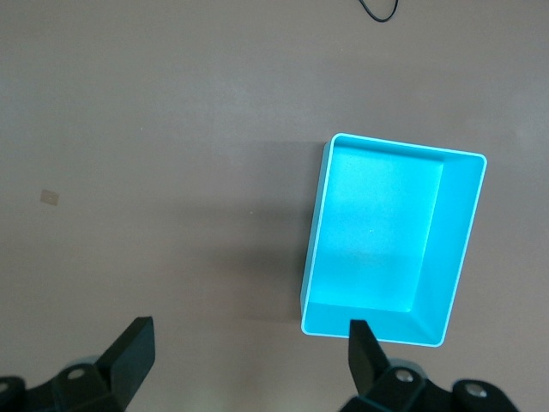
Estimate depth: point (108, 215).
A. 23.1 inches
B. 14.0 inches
A.
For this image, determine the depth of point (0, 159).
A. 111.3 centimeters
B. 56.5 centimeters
B.
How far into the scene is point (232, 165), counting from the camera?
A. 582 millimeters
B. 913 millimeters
A.
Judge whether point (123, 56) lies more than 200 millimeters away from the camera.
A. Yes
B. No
A.
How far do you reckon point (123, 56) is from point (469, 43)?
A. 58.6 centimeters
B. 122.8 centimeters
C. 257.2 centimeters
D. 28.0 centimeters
A.
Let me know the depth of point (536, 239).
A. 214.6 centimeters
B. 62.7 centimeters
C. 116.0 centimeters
B.
